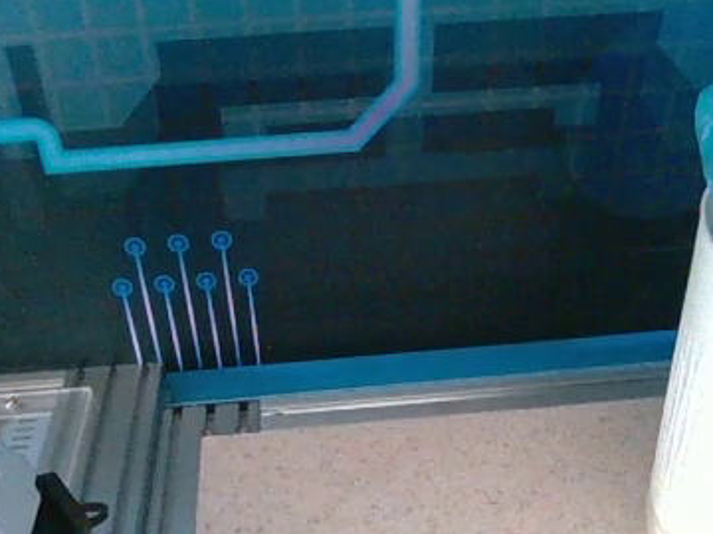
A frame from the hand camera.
Q: How far from the surface at (636, 115) is the surface at (199, 258)? Reply in plain English.
A: Between the surface at (199, 258) and the surface at (636, 115), the distance is 37.9 cm.
Q: From where this photo was taken, how far away is the surface at (452, 28)? Reply in plain English.
A: The camera sees the surface at (452, 28) at a depth of 58.9 cm.
Q: Give me the depth of the surface at (636, 115). Reply in plain English.
A: Measured from the camera, the surface at (636, 115) is 63.9 cm away.
Q: How far is the surface at (199, 258) from where the picture was taken? Reply in plain English.
A: Relative to the camera, the surface at (199, 258) sits at a depth of 66.7 cm.
